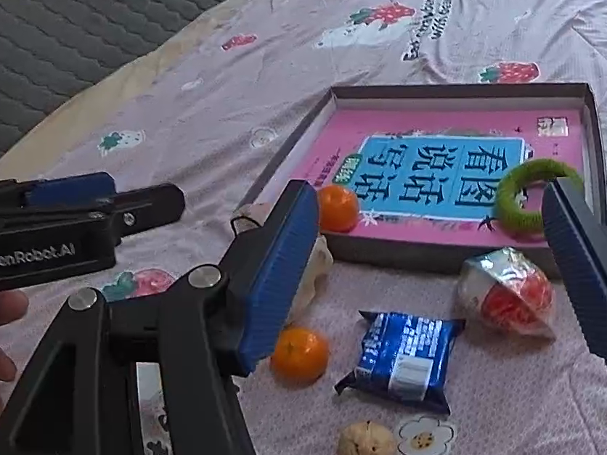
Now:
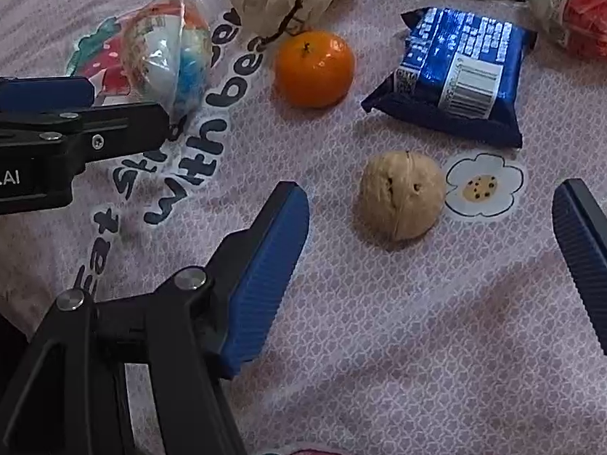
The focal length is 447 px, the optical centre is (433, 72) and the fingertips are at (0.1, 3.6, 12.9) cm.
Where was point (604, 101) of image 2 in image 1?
[519, 368]
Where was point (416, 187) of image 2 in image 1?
[373, 449]
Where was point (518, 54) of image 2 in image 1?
[446, 346]
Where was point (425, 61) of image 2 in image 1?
[375, 362]
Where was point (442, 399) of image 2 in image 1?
out of view
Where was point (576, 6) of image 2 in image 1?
[489, 309]
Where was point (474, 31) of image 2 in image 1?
[412, 332]
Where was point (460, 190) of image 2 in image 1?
[408, 442]
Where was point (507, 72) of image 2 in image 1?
[437, 364]
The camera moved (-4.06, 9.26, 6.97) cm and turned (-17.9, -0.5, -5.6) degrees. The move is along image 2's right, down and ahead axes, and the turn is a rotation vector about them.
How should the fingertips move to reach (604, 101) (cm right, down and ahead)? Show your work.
Match in image 1: (519, 368)
Lens distortion: significant, but it mostly cancels in the depth
Corrected for the turn = (519, 368) rotated by (17.9, 0.5, 5.6) degrees = (492, 203)
Disparity in x = 492 − 604 = -112 px
Pixels from centre = 492 − 433 = 59 px
Depth = (focal length × move right − pixels from centre × move ahead) ÷ disparity = (447 × (-4.06) − 59 × 6.97) ÷ (-112) = (-1814.82 − 411.23) ÷ (-112) = -2226.05 ÷ (-112) = 19.9 cm
Right of the camera ≈ 8.0 cm
Down from the camera ≈ 1.4 cm
From the fingertips = (right, down, depth) − fingertips = (8.0, 1.4, 19.9) − (0.1, 3.6, 12.9) = (7.9, -2.2, 7.0) cm
Between the fingers? no
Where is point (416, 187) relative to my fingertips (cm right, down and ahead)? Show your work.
Match in image 1: (373, 449)
Lens distortion: too large to triangulate
Estimated depth ≈ 15.7 cm
Right of the camera = (x − centre x) × depth ÷ focal length = (416 − 433) × 15.7 ÷ 447 = -0.6 cm
Down from the camera = (y − centre y) × depth ÷ focal length = (187 − 72) × 15.7 ÷ 447 = 4.0 cm
From the fingertips = (right, down, depth) − fingertips = (-0.6, 4.0, 15.7) − (0.1, 3.6, 12.9) = (-0.7, 0.4, 2.8) cm
Between the fingers? no
